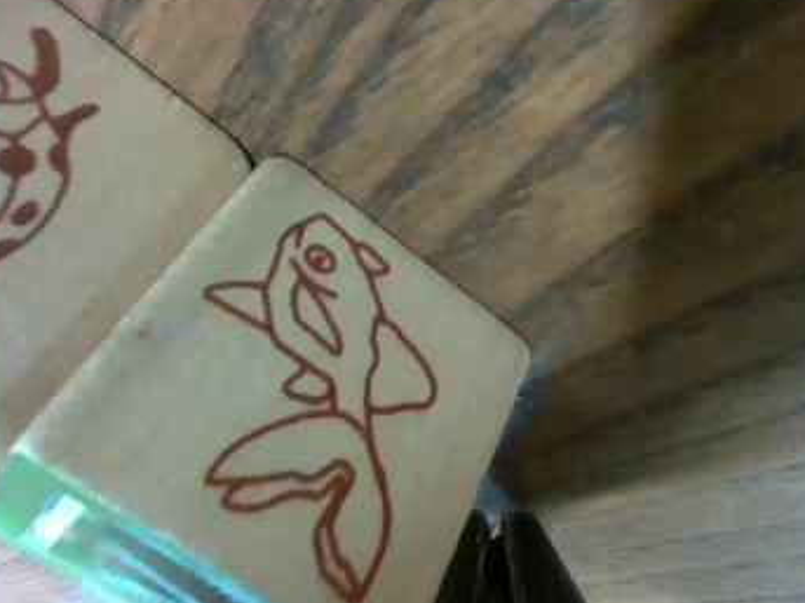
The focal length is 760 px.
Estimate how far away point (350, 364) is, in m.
0.060
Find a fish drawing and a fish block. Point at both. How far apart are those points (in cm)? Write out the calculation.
Fish drawing: at (303, 458), depth ≈ 5.6 cm
Fish block: at (264, 437), depth ≈ 5.5 cm
Gap across the image ≈ 0.3 cm
Depth gap = 5.6 - 5.5 = 0.1 cm
Straight-line distance = √(gap across the image² + depth gap²) = √(0.3² + 0.1²) = 0.3 cm
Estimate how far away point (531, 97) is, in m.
0.050
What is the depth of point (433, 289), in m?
0.065
